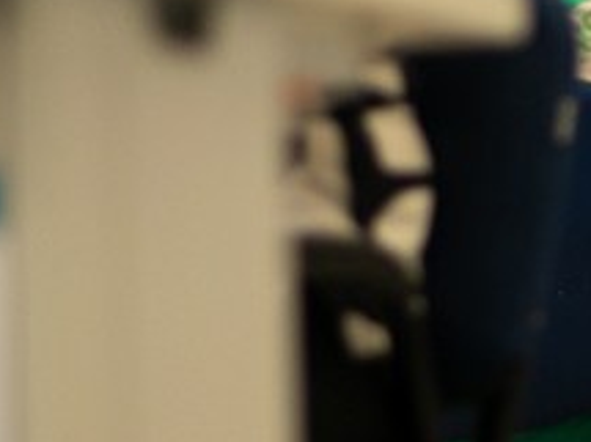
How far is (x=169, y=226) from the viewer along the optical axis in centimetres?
108

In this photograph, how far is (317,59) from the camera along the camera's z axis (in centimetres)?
125

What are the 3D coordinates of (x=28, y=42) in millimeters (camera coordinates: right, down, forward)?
(-87, -59, 970)

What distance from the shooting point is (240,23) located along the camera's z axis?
1.13 meters

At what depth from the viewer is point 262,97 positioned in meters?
1.14

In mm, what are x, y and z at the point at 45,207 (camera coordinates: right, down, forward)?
(-84, -5, 996)

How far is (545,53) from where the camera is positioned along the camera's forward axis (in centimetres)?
161

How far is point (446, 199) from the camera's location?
5.42 ft

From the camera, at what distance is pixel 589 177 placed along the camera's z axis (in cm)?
233

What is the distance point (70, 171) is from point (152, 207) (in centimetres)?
6

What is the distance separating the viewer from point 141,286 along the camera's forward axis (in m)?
1.06

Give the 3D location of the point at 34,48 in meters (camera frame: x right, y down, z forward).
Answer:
(-0.09, -0.06, 0.97)

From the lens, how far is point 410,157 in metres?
1.58

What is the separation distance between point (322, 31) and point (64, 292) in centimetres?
25
